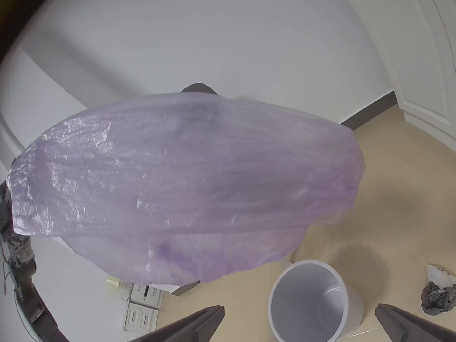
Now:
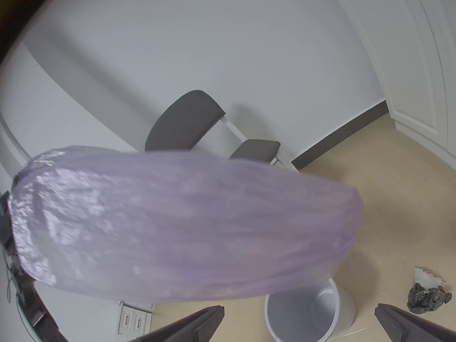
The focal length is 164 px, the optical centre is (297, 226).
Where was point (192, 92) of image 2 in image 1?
[194, 85]
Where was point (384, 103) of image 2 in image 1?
[392, 93]
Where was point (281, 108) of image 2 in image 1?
[285, 100]
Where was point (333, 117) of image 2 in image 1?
[339, 109]
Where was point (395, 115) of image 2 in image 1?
[404, 105]
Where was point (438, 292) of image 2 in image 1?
[453, 292]
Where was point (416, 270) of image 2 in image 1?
[429, 268]
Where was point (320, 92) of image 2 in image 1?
[326, 83]
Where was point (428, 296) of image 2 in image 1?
[444, 295]
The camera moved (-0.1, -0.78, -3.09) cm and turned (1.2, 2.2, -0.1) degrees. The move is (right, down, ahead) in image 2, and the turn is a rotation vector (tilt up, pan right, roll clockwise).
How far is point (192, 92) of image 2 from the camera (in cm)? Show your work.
In image 1: (194, 85)
Lens distortion: too large to triangulate
Depth by eye ≈ 50.3 cm
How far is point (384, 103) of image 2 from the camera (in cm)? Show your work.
In image 1: (392, 93)
Lens distortion: too large to triangulate
Depth by eye ≈ 82.6 cm
